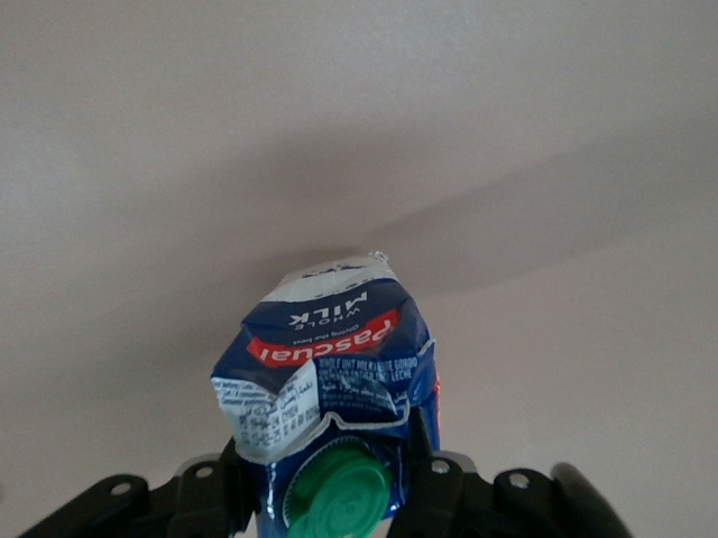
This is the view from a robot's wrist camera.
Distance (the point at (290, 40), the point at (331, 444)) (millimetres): 294
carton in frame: yes
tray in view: no
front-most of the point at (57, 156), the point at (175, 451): point at (57, 156)
